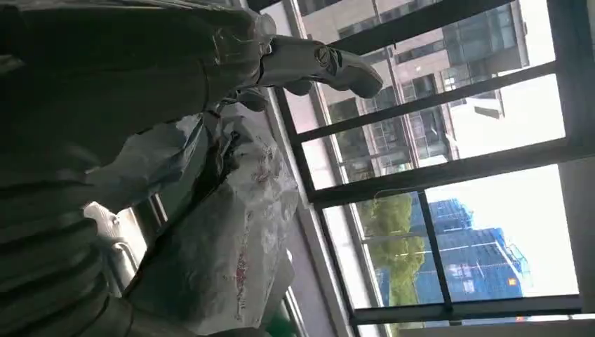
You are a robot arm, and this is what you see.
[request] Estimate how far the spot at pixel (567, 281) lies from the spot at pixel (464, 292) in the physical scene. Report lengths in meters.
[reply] It's about 0.667 m.
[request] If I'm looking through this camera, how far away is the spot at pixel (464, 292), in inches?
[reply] Looks like 93.2 in.
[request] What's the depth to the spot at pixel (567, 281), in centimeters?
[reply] 207.1 cm.
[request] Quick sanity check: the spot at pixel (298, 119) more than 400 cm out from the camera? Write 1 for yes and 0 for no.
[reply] 0
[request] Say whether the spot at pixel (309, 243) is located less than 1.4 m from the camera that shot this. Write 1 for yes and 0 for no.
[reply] 0
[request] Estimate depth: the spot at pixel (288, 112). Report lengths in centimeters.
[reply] It's 237.2 cm away.
